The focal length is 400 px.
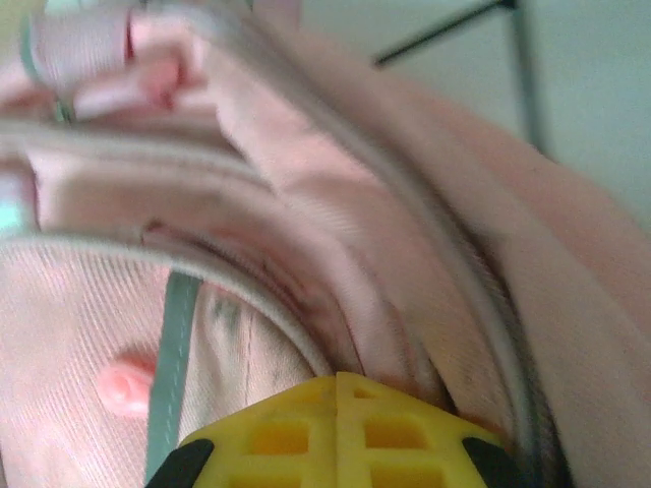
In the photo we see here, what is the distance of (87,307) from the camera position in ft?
0.388

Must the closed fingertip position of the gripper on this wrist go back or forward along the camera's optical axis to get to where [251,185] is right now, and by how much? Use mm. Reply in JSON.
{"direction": "forward", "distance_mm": 20}

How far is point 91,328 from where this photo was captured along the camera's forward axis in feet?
0.386

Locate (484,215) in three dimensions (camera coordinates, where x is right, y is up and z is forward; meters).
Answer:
(0.033, 0.007, 0.082)

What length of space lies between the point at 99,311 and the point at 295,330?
0.063m

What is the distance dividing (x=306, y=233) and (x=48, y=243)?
0.268 ft

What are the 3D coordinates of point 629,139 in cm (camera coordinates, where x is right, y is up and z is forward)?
(6.6, 2.3, 8.6)

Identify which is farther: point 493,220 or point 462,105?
point 462,105

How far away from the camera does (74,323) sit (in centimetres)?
12.0

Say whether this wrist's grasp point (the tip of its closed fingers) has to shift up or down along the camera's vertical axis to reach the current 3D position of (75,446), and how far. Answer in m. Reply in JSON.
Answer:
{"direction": "down", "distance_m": 0.024}

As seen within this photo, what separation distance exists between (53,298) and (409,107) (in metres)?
0.118

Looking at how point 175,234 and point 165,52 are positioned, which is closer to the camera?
point 175,234

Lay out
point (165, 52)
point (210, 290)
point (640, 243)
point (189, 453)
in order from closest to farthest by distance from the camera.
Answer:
point (189, 453)
point (640, 243)
point (210, 290)
point (165, 52)

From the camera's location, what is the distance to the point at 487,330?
78 millimetres

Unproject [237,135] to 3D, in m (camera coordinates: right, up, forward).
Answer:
(-0.024, 0.031, 0.110)

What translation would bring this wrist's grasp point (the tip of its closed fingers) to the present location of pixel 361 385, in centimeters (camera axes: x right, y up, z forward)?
(0.5, 0.6, -1.1)

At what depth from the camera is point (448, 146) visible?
89 mm

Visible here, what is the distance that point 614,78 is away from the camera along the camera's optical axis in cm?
8.7

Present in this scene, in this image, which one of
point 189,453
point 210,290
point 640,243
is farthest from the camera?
point 210,290

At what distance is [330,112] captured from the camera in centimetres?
10.1

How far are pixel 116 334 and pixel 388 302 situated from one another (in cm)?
7.9

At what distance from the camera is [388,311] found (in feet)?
0.298

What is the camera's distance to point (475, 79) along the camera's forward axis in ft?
0.351

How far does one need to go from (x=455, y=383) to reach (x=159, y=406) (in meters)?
0.077

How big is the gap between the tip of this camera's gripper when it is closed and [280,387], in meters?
0.013

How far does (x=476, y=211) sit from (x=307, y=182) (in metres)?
0.040

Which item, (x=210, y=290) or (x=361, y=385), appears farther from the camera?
(x=210, y=290)
